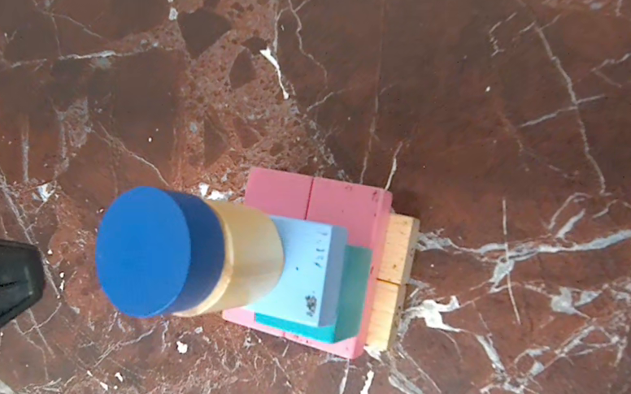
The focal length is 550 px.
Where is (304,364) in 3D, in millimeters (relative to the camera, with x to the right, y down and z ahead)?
(-6, 69, 239)

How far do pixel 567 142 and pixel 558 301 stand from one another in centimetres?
5.5

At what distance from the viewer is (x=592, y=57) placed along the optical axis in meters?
0.21

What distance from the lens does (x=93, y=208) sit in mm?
292

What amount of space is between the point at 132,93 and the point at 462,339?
0.658 ft

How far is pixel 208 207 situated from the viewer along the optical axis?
135 mm

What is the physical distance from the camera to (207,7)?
27.8 centimetres

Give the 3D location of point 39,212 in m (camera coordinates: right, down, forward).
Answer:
(-0.160, 0.009, 0.308)

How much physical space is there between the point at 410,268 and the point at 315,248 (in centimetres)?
7.2

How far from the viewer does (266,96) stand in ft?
0.85

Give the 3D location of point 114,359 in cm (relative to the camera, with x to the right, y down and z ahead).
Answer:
(-10.6, 8.0, 27.8)

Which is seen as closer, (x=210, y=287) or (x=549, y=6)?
(x=210, y=287)

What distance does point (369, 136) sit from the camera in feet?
0.78

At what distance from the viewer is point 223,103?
26.8 centimetres

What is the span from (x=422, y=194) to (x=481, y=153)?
0.03 meters

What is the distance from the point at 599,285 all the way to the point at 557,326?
0.065 feet

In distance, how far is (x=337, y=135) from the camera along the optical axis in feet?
0.80

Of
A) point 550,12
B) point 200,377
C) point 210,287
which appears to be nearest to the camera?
point 210,287

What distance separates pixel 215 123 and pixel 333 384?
12.8 cm

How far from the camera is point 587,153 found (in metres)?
0.21

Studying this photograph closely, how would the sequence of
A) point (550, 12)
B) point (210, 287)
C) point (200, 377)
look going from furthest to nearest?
point (200, 377)
point (550, 12)
point (210, 287)

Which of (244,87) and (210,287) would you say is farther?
(244,87)
